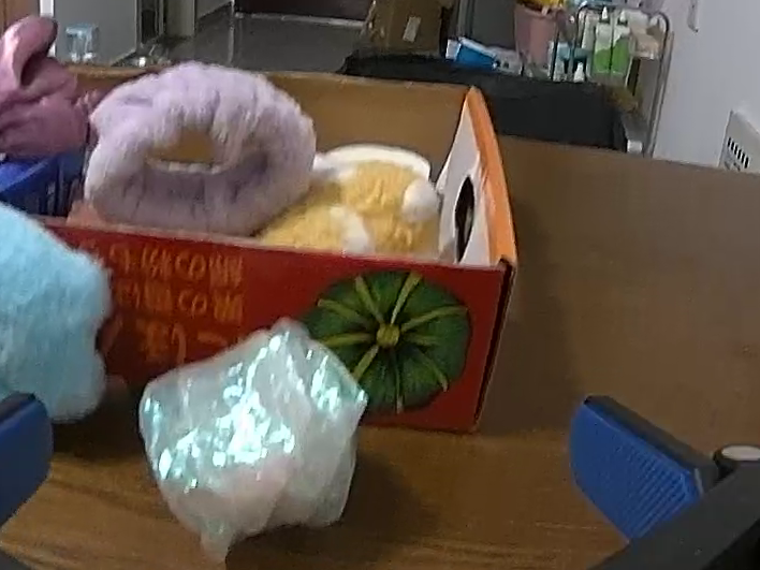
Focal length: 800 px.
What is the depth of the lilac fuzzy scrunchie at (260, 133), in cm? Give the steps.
Physical span: about 8.8 cm
Edges: (97, 137), (314, 159)
Span in the image = sqrt((314 - 97)^2 + (159 - 137)^2) = 218 px
Depth = focal length * physical span / span in the image = 800 * 8.8 / 218 = 32.3 cm
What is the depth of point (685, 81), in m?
1.70
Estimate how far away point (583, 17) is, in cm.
186.1
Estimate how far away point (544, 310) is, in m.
0.37
